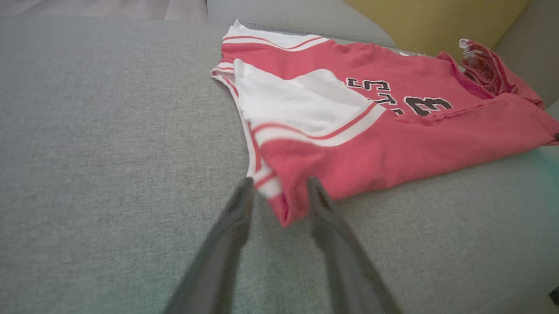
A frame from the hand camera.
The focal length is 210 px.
Is the spot at [55, 269] more distant from the camera than 0.07 m?
Answer:
Yep.
Give me the range from the camera to the spot at [407, 103].
Answer:
0.246 m.
How much distance separates the camera from the spot at [136, 162]?
Answer:
0.135 m.
The spot at [121, 62] or the spot at [96, 226], farther from camera?
Answer:
The spot at [121, 62].
Between the spot at [121, 62] and the spot at [96, 226], how far is it?
Answer:
0.168 m.
Depth order question: does the spot at [387, 121] come after the spot at [298, 256] going away from the camera?
Answer:
Yep.
If you stretched a string from the spot at [387, 121] straight to the spot at [407, 103], how long would it be?
Answer:
0.076 m.
